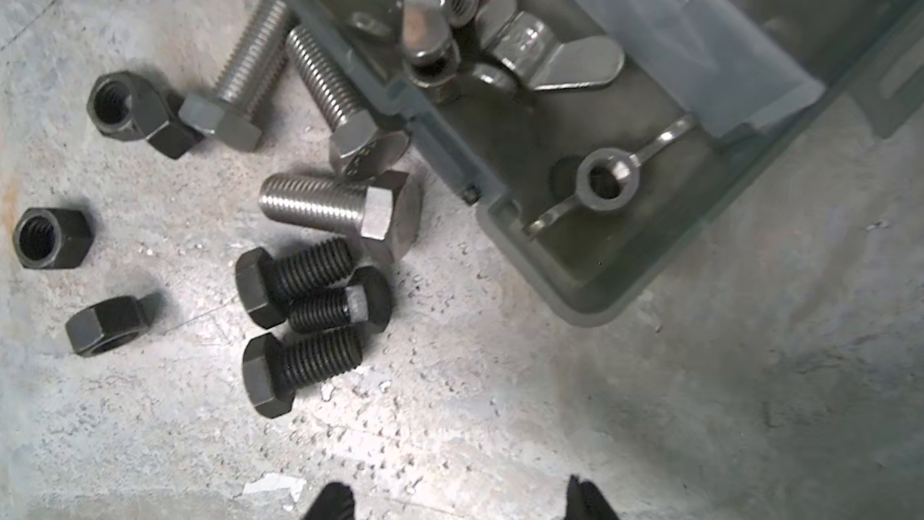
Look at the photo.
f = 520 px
Q1. With y growing downward, would a filter keeping objects whose y is greater than the y of the silver screw near (366, 148) keep the black screw near (279, 367)?
A1. yes

Q2. A vertical line starts at the photo's centre and slides sideways. To reach a side edge without ever crossing the black screw near (279, 367), which way should it slide, right or left?
A2. right

